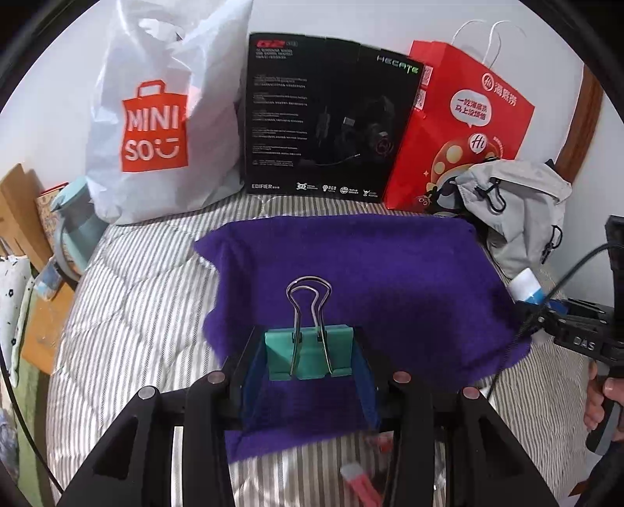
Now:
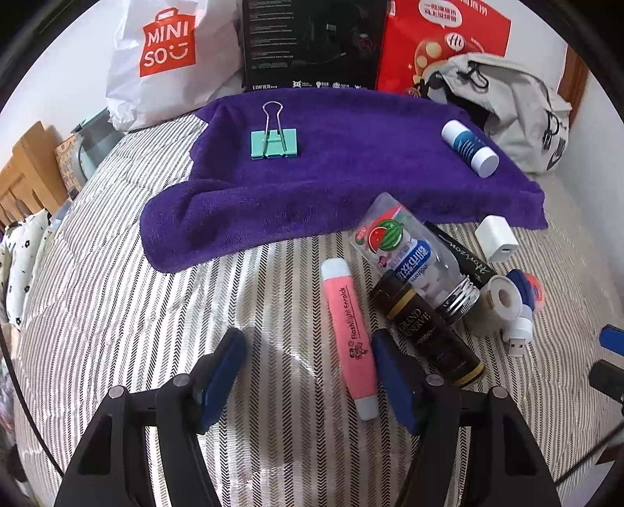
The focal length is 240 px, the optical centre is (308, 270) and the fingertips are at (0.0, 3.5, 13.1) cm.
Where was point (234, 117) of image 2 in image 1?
[241, 261]
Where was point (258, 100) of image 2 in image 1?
[268, 230]
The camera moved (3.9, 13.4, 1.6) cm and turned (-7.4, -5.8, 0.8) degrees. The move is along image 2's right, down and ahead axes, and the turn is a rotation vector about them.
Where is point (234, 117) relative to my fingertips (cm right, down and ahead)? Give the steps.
In image 1: (241, 261)
Lens distortion: too large to triangulate
Estimated depth ≈ 21.7 cm
Right of the camera ≈ -8.1 cm
Down from the camera ≈ -17.0 cm
Offset = (right, down, depth) − fingertips = (-8.1, -17.0, 21.7) − (0.0, 3.5, 13.1) = (-8.1, -20.5, 8.6) cm
Would closing now pinch that exact spot? no
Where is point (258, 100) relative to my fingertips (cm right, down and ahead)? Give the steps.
In image 1: (268, 230)
Lens distortion: too large to triangulate
Estimated depth ≈ 23.0 cm
Right of the camera ≈ -6.0 cm
Down from the camera ≈ -20.5 cm
Offset = (right, down, depth) − fingertips = (-6.0, -20.5, 23.0) − (0.0, 3.5, 13.1) = (-6.0, -24.0, 9.9) cm
Would closing now pinch that exact spot? no
